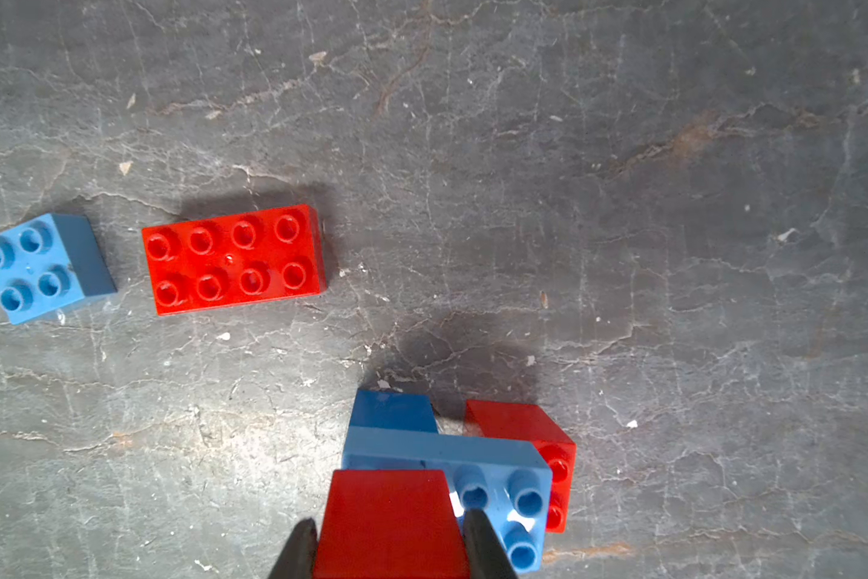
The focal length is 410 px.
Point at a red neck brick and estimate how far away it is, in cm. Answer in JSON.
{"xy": [387, 573], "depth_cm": 7.2}
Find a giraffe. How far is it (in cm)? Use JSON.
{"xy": [442, 456], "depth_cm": 12.7}
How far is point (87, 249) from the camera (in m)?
0.165
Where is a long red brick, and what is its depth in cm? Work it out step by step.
Position in the image: (237, 258)
Edges: (149, 272), (321, 248)
Size in pixels = √((321 − 149)² + (272 − 248)²) = 174 px
Real size ≈ 6.6 cm
Distance = focal length × real size ÷ size in pixels = 410 × 6.6 ÷ 174 = 15.6 cm
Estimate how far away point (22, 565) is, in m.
0.193
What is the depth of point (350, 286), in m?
0.174
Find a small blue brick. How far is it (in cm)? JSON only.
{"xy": [34, 264], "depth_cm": 15.5}
